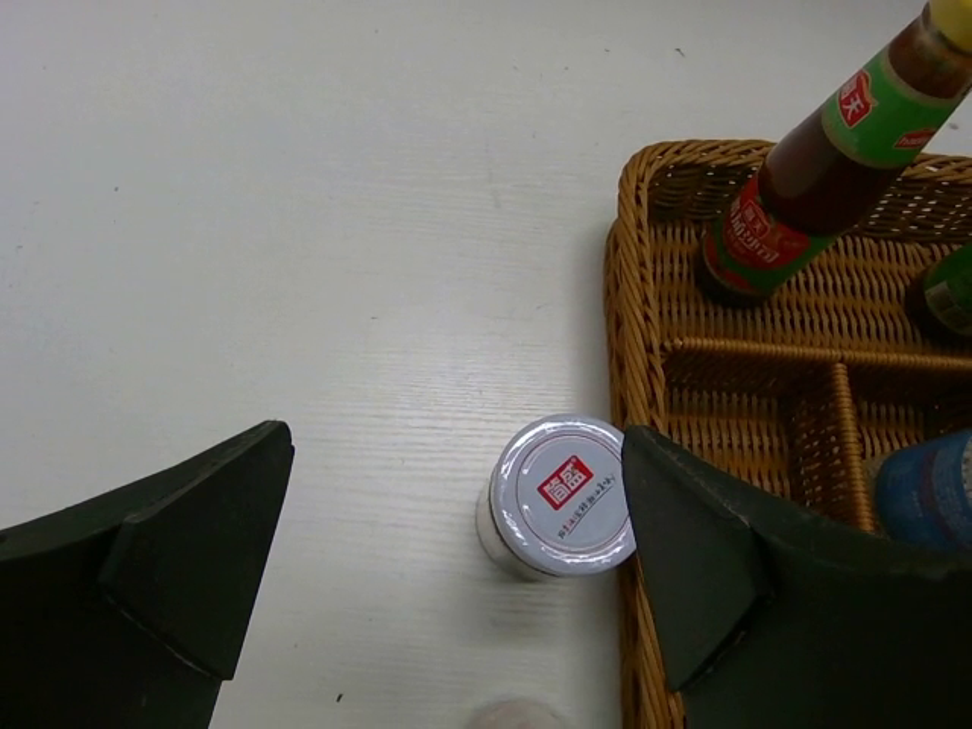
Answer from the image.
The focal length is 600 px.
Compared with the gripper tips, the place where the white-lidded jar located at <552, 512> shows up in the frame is lower.
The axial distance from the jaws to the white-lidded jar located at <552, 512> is 1.7 centimeters.
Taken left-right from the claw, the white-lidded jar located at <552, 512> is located 3.4 centimeters to the right.
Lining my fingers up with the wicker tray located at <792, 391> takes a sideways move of 17.6 centimeters to the right.
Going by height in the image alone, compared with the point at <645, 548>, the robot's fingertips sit higher.
